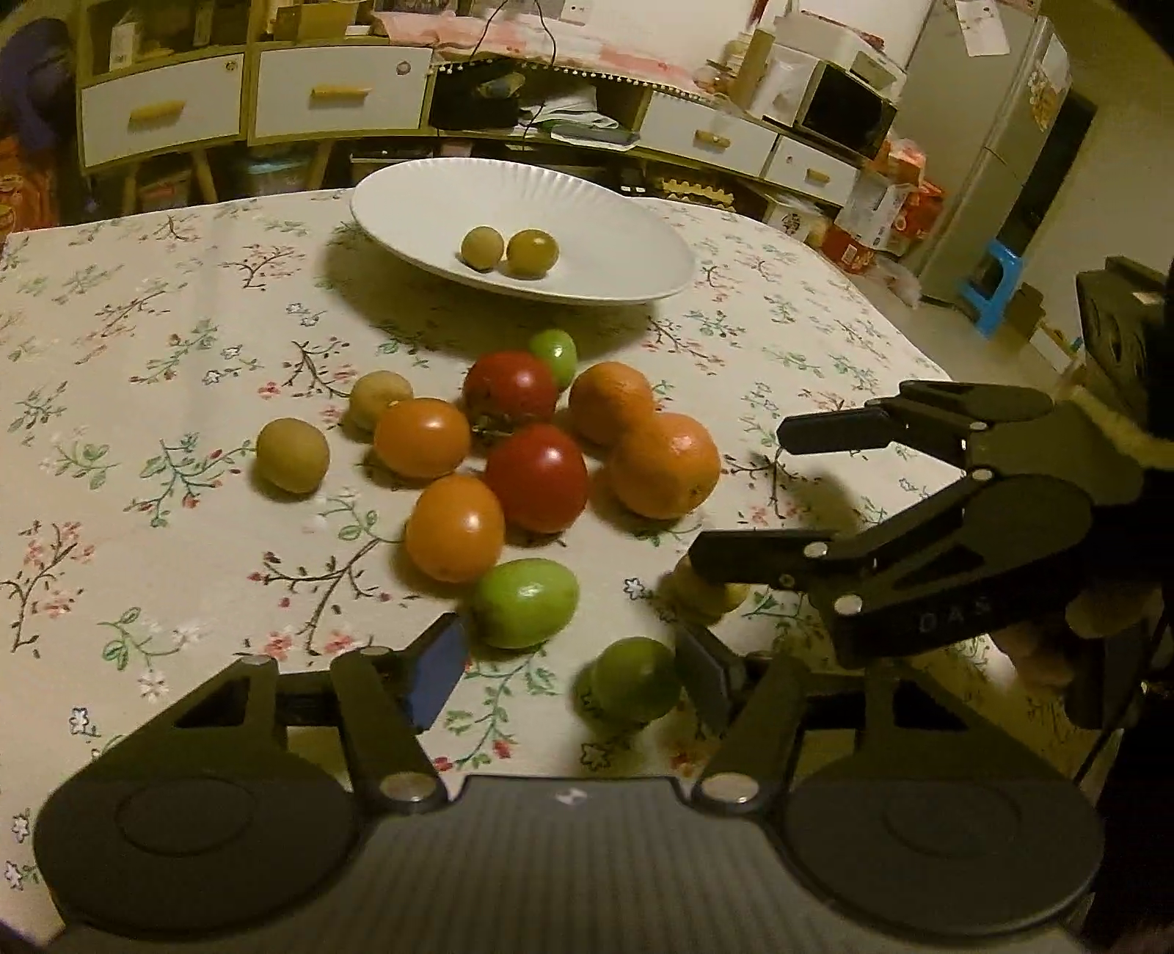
1. Which way would a fan aimed from the orange located at [666, 461] at the small tan round fruit located at [291, 448] push the air, left or right as seen by the camera?
left
2. To start with the rightmost of the two items in the image, which should the arm pick up, the small tan round fruit located at [291, 448] or the orange located at [666, 461]?
the orange
